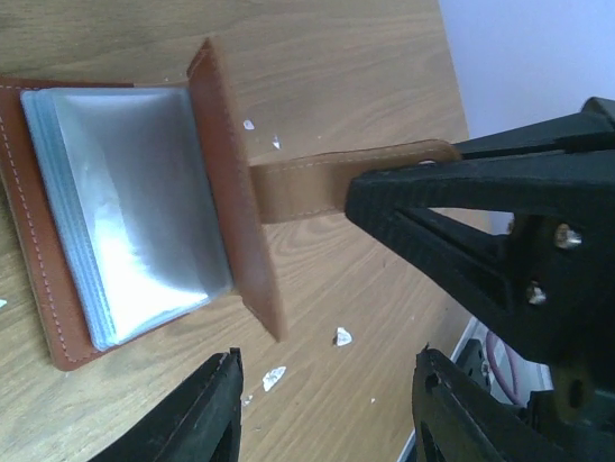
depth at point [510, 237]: 150mm
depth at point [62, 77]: 170mm
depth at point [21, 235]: 155mm
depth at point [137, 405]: 184mm
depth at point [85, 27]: 178mm
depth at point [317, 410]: 270mm
